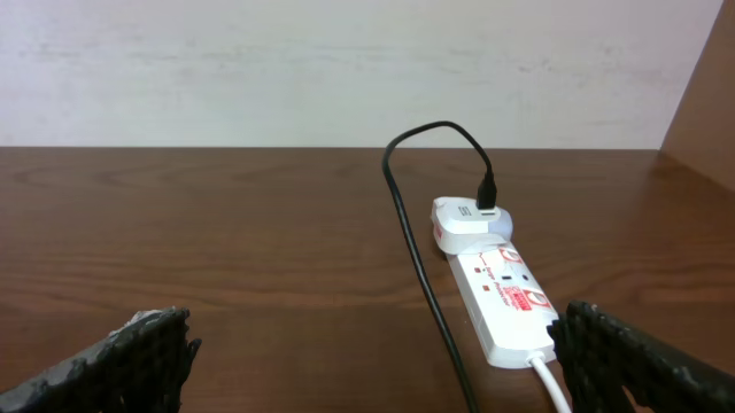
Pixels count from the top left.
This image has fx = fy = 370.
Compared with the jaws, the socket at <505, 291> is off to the right.
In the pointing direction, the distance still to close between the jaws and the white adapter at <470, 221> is 23 centimetres.
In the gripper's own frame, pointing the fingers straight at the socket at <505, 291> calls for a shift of 12 centimetres to the right and 12 centimetres down.
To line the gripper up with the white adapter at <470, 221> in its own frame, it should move 10 centimetres to the right and 8 centimetres down.
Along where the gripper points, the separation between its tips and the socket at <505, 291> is 18 centimetres.
